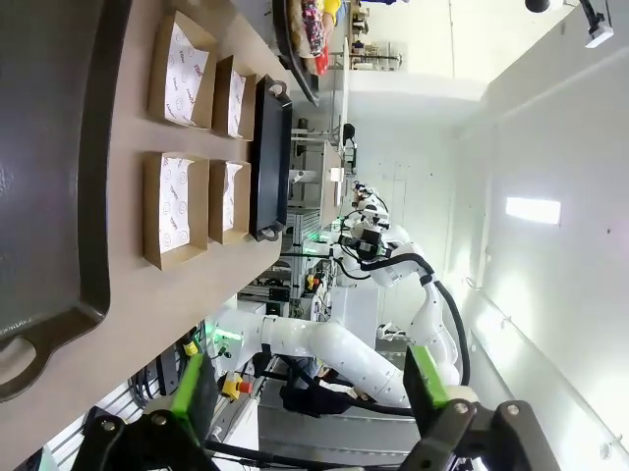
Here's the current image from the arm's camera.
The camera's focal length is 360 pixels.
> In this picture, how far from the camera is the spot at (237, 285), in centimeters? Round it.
76 centimeters.
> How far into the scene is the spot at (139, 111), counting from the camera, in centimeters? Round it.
It's about 37 centimeters away.
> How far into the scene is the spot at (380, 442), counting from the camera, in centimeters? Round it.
It's 355 centimeters away.
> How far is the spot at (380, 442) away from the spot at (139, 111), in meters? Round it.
I get 4.13 meters.
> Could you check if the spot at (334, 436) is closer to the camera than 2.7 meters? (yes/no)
No
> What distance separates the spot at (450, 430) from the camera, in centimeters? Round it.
The spot at (450, 430) sits about 8 centimeters away.
